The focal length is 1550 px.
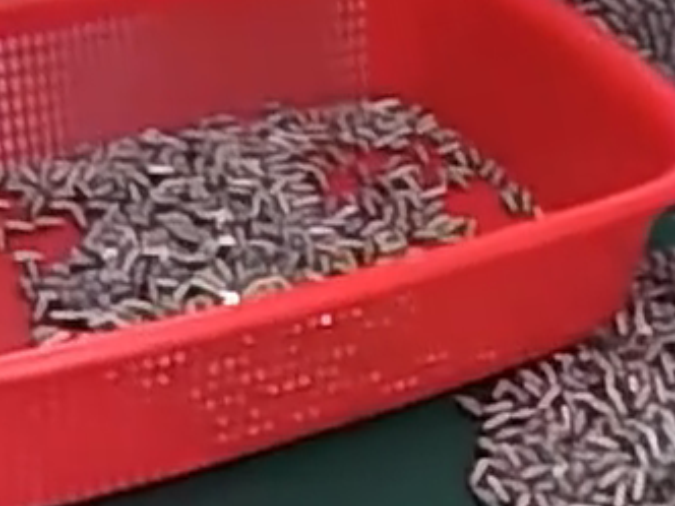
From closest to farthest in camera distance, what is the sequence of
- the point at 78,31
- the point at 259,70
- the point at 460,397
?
the point at 460,397 < the point at 78,31 < the point at 259,70

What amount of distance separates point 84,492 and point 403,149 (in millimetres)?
216

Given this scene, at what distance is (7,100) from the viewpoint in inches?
21.64

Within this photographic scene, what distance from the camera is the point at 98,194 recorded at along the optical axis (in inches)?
21.72

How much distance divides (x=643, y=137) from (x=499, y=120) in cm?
8.5

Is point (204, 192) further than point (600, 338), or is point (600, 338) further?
point (204, 192)

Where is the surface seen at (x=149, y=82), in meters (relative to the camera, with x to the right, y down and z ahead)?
(-0.071, -0.064, 0.583)

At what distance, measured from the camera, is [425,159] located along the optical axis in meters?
0.584

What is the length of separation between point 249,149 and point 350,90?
5.9 centimetres

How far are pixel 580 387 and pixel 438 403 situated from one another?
4.4 cm

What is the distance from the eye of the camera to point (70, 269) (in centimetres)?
51.2

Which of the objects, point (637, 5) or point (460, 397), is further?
point (637, 5)

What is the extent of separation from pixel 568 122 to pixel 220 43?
0.455 ft

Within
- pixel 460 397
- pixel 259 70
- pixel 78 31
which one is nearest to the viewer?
pixel 460 397

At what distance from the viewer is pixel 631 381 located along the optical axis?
475mm

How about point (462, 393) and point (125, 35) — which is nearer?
point (462, 393)

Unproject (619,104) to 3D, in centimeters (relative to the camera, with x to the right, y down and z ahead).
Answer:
(9.5, -5.0, 51.9)

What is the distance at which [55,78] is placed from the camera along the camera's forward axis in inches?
21.76

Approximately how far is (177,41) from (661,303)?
208mm

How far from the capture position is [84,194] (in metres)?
0.553

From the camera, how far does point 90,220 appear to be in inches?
21.41

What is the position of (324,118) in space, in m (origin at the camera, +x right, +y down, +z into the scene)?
(-0.005, -0.052, 0.597)

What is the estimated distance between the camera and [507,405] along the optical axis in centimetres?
47.8
